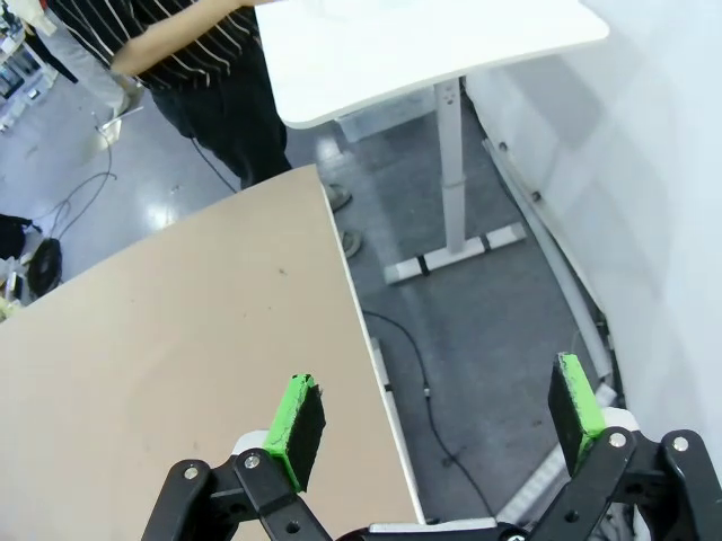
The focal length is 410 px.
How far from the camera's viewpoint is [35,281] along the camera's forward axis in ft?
5.463

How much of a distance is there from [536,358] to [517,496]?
0.447 meters

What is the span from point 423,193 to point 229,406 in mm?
1271

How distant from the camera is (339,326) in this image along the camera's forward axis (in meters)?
0.447

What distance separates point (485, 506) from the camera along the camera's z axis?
3.509 ft

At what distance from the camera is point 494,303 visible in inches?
52.06

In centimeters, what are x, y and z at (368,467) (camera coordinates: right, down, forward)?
(0.7, 19.2, 38.6)

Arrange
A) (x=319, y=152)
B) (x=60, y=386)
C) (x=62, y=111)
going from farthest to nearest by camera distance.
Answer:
1. (x=62, y=111)
2. (x=319, y=152)
3. (x=60, y=386)

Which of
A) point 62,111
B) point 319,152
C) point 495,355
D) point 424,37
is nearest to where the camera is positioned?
point 424,37

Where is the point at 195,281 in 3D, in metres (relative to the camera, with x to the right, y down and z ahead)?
(-0.210, 0.003, 0.488)

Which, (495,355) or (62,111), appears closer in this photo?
(495,355)

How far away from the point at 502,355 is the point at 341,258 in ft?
3.119

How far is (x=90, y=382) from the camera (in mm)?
450

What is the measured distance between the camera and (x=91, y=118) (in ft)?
6.822

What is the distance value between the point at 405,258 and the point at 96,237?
4.839 feet

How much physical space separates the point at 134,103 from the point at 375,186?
65.39 inches

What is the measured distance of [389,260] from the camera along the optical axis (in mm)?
1445

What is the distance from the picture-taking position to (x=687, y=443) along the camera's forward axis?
6.8cm

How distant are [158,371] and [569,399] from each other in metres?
0.472

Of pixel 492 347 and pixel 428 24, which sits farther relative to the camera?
pixel 492 347

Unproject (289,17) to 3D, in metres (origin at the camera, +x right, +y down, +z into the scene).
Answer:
(-0.145, -0.521, 0.690)

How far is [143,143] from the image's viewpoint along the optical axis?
6.159ft

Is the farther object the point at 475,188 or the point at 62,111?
the point at 62,111
